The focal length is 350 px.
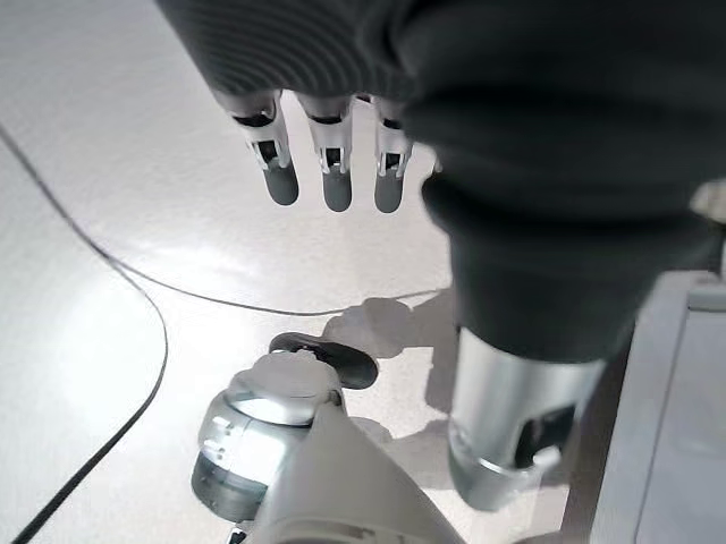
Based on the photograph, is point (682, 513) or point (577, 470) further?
point (577, 470)

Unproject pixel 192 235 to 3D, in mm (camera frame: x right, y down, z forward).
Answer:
(-291, -112, 610)

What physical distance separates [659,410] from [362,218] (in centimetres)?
56.2

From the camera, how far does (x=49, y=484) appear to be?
22.38 inches

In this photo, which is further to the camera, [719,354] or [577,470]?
[577,470]

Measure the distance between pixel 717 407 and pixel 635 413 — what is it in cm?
12.3

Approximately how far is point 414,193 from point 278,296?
32.7 cm

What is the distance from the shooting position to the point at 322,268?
0.65 metres

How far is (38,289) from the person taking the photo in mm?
577

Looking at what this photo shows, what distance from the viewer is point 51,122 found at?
58.9 cm

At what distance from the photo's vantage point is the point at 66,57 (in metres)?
0.60

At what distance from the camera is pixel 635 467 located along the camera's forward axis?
1.768 feet

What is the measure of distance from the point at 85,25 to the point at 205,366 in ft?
2.07

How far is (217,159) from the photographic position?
62.6cm

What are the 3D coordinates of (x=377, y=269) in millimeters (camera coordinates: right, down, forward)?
(34, -58, 658)

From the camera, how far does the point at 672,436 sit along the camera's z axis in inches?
19.65

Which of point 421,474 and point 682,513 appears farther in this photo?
point 421,474

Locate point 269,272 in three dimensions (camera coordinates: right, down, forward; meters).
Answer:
(-0.163, -0.049, 0.630)

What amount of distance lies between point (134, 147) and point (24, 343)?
0.37 meters

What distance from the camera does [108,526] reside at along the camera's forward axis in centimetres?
57.5

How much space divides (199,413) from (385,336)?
0.35 m
